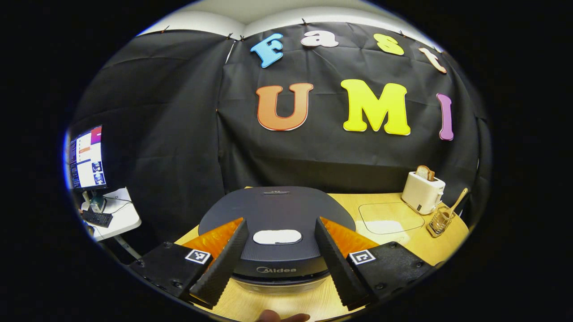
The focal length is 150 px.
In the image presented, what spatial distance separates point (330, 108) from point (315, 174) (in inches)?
14.26

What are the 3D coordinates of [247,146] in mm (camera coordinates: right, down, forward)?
(-210, -100, 758)

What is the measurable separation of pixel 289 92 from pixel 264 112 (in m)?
0.177

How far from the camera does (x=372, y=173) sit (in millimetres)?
578

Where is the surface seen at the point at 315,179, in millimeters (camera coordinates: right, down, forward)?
(150, 94, 687)

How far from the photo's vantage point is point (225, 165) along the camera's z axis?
85.3 centimetres

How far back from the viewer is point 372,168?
567mm

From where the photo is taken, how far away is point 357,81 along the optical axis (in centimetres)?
48.6

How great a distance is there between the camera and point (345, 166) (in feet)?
2.000

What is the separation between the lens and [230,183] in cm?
88.8

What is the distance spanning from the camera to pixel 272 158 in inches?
28.15

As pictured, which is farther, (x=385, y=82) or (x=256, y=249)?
(x=385, y=82)

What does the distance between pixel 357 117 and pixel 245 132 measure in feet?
1.906

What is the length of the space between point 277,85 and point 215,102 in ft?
1.357

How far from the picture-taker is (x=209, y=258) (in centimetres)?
6.0

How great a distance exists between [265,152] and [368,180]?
1.775ft

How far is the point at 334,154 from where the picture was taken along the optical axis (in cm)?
61.5

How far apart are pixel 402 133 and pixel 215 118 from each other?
1.029 m

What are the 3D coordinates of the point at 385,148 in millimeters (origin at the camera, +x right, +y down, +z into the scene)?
(445, -74, 518)

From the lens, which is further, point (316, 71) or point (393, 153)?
point (316, 71)

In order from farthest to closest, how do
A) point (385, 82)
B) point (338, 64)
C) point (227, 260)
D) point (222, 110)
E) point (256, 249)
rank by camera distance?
point (222, 110), point (338, 64), point (385, 82), point (256, 249), point (227, 260)

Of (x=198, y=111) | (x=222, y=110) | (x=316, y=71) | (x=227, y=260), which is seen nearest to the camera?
(x=227, y=260)
